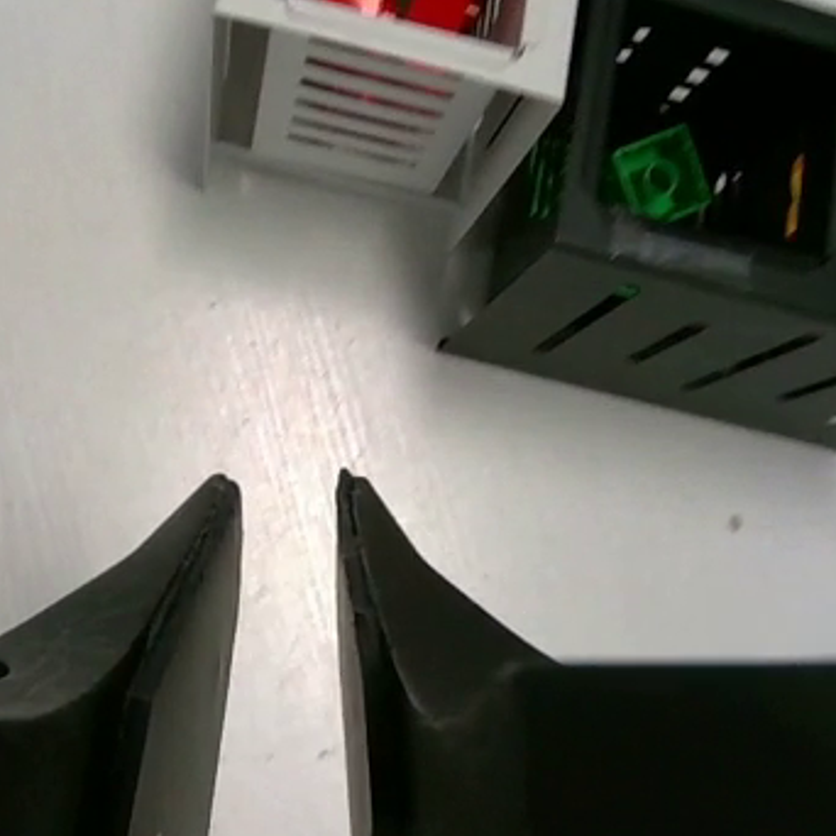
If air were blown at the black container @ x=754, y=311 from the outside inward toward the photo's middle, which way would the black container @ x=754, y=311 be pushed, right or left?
left
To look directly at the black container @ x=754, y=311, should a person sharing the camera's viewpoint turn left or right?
right
